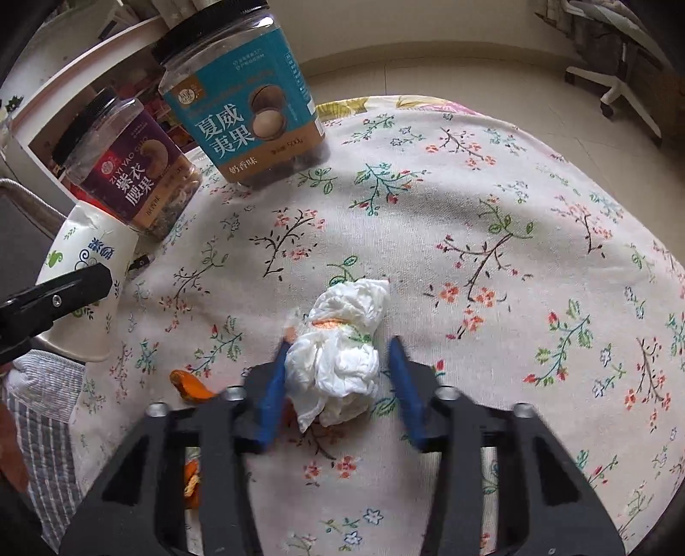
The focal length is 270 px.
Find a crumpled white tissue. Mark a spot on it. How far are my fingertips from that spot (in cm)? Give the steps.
Where the fingertips would meet: at (344, 352), depth ≈ 12.9 cm
Crumpled white tissue: at (338, 342), depth ≈ 10.0 cm
Forward = object depth − fingertip depth = 10.0 − 12.9 = -2.9 cm
Right of the fingertips ≈ -0.3 cm
Down from the fingertips ≈ -1.2 cm
Total distance = √(forward² + right² + down²) = √((-2.9)² + (-0.3)² + (-1.2)²) = 3.2 cm
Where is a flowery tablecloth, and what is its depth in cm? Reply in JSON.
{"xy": [492, 205], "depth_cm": 13.5}
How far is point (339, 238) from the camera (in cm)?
15.8
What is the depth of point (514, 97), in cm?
60.5
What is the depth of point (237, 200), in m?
0.206
